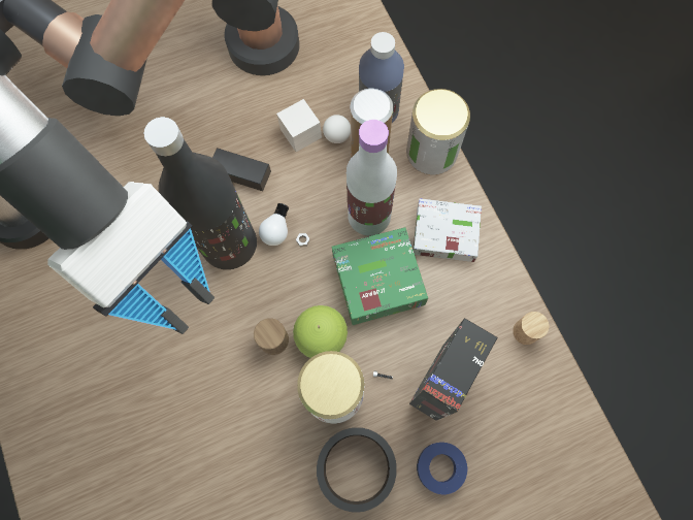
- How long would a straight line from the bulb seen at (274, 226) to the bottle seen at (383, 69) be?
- 24.4 cm.
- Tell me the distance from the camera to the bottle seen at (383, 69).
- 77.2 cm.
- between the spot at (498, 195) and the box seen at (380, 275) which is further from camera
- The spot at (498, 195).
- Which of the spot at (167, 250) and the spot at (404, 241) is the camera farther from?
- The spot at (404, 241).
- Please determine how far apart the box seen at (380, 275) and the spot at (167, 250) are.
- 33.0 cm.
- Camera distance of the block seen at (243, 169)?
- 84.4 cm.
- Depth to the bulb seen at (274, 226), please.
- 80.4 cm.
